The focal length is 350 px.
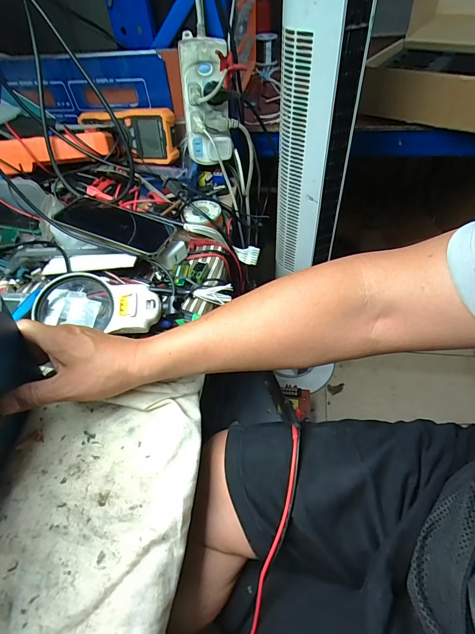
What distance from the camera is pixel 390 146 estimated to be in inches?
27.81

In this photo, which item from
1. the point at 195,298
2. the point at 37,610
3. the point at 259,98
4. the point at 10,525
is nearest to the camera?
the point at 37,610

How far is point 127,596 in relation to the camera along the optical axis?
0.277m

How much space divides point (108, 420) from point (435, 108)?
0.786m

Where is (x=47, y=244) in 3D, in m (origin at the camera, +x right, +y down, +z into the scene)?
(-0.284, -0.109, 0.519)

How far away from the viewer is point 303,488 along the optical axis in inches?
14.41

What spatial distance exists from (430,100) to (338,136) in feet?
1.630

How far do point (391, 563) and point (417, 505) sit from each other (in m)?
0.061

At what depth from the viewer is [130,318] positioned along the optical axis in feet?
1.331

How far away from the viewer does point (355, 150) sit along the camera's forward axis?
73.1cm

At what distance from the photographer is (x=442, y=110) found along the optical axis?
67.6 cm

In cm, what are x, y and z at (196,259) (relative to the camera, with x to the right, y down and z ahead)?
(-6.4, -9.0, 54.1)

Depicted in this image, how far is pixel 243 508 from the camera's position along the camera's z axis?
1.214ft

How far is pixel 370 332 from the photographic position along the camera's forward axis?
0.959 feet

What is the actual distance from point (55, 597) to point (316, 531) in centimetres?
24.3

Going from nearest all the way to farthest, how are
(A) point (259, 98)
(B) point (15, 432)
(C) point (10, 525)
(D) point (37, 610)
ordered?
(D) point (37, 610), (C) point (10, 525), (B) point (15, 432), (A) point (259, 98)

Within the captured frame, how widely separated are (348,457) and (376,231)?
48.14 inches

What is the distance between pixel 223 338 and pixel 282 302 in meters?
0.063

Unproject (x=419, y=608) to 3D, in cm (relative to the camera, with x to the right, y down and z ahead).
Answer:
(16.6, 26.5, 31.5)

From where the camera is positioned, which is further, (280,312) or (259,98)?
(259,98)

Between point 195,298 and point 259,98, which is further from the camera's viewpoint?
point 259,98

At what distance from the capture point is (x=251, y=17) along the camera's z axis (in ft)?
2.519
